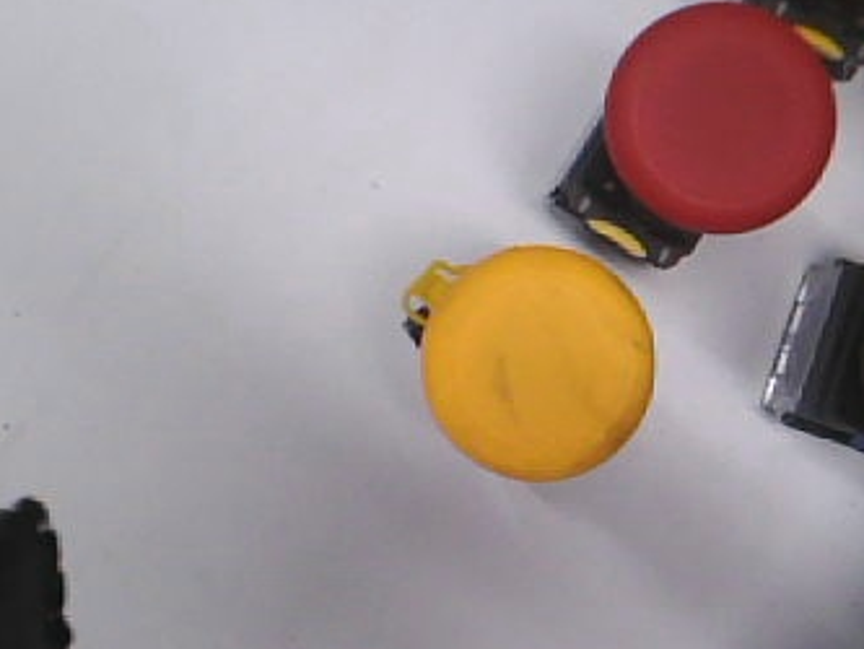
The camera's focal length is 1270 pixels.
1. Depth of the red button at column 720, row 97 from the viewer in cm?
Approx. 20.6 cm
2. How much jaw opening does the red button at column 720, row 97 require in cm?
Approx. 3.7 cm
